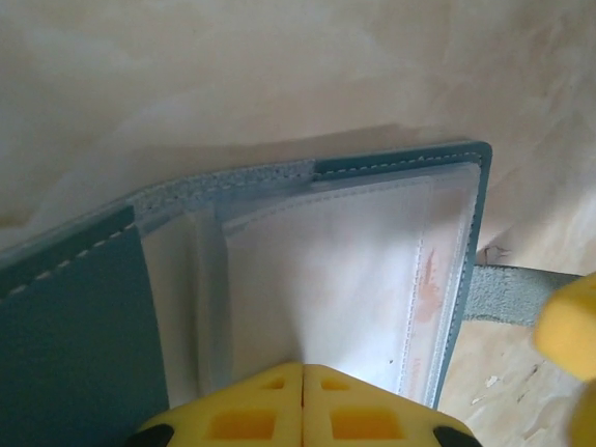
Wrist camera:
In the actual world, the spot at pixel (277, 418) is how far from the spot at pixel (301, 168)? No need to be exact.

~0.05 m

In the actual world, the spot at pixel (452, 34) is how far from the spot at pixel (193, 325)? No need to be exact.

~0.09 m

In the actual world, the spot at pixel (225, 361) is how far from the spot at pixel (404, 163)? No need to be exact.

~0.06 m

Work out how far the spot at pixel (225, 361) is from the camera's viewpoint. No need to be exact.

~0.08 m

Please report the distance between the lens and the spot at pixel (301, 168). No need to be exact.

~0.08 m

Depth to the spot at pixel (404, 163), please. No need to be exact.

~0.10 m

